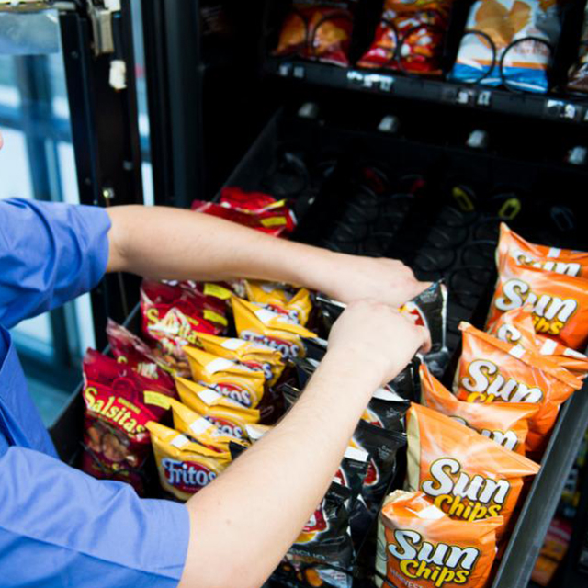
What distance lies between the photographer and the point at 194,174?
1.67m

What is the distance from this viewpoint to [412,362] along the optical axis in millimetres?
1135

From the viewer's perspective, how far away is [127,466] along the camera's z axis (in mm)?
1251

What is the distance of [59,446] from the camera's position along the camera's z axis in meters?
1.30

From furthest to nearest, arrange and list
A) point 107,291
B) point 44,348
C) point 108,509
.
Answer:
1. point 44,348
2. point 107,291
3. point 108,509

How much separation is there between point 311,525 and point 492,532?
10.3 inches

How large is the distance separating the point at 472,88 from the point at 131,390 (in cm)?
85

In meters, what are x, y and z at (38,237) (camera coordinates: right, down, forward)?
(-0.41, -0.09, 1.16)

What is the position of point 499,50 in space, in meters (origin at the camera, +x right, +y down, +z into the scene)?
(0.40, -0.48, 1.41)

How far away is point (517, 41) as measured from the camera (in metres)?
1.37

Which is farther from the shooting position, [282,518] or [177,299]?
[177,299]

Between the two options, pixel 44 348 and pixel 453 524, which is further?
pixel 44 348

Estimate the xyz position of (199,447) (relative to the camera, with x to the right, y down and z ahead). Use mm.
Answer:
(-148, 242, 1132)

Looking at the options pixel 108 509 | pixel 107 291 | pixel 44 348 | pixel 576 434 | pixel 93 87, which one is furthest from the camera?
pixel 44 348

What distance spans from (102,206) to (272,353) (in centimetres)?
54

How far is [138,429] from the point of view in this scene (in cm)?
122

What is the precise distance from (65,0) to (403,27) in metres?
0.68

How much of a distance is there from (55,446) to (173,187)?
0.67 m

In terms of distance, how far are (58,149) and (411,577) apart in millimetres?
2655

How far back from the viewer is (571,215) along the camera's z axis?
155 centimetres

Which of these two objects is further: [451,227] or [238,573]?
[451,227]

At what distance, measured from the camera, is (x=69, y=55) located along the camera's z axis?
4.38ft

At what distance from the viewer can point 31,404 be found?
1.13 m
